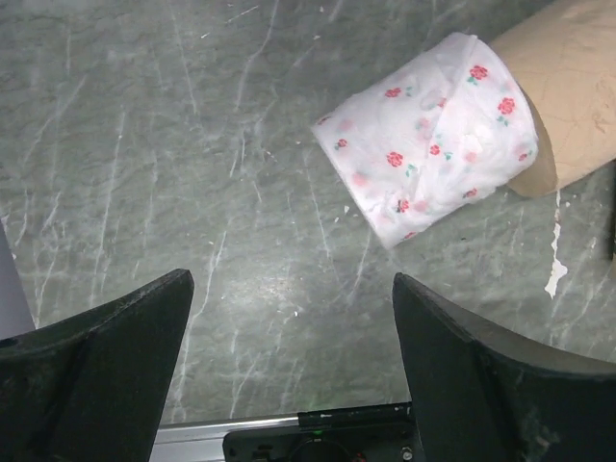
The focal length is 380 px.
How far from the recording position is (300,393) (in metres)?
0.386

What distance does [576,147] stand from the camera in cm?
23.0

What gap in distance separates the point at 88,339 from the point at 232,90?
0.272 metres

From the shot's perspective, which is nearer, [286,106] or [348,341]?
[286,106]

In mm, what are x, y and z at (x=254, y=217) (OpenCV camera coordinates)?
(-47, -15, 338)

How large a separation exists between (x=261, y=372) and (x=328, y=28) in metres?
0.322

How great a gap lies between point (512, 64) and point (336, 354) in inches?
11.23

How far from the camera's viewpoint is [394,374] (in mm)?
382

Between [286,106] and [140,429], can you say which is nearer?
[140,429]

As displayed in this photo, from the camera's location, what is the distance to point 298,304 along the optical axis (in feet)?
1.183

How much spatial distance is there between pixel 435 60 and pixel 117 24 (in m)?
0.247

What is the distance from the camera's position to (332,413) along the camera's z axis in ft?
1.289

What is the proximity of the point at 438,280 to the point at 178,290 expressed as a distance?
0.282 m

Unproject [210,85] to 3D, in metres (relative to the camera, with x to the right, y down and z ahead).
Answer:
(-0.080, -0.122, 0.309)

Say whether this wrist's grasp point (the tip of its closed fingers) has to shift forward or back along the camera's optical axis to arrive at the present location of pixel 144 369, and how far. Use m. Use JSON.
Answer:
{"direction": "back", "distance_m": 0.044}

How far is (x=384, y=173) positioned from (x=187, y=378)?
29.3cm

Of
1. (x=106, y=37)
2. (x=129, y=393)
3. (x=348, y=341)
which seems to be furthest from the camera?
(x=348, y=341)

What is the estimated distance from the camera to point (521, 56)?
22.8cm

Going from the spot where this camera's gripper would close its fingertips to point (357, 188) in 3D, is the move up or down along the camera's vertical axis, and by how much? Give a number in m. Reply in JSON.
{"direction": "up", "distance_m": 0.046}

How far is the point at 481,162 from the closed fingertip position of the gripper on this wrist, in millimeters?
146

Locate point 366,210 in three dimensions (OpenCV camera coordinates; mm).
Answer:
(37, -14, 234)

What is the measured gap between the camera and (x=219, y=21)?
297 mm

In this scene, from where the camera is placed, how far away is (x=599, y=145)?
0.762ft

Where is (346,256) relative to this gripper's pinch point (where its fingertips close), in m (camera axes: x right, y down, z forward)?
(0.036, 0.002, 0.199)

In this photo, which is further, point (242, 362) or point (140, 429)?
point (242, 362)

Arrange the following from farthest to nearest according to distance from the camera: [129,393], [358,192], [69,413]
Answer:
[358,192] → [129,393] → [69,413]

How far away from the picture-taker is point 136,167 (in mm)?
326
